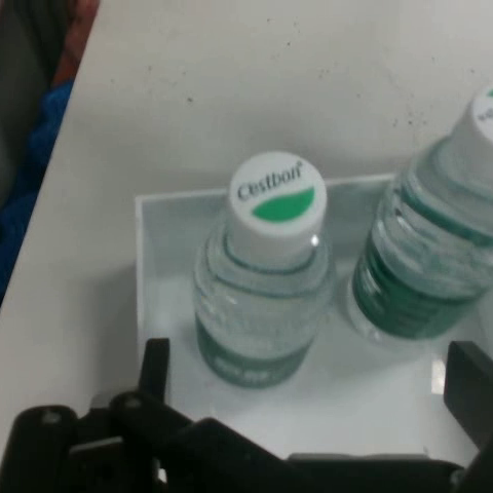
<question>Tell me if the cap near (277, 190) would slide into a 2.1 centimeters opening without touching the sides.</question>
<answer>no</answer>
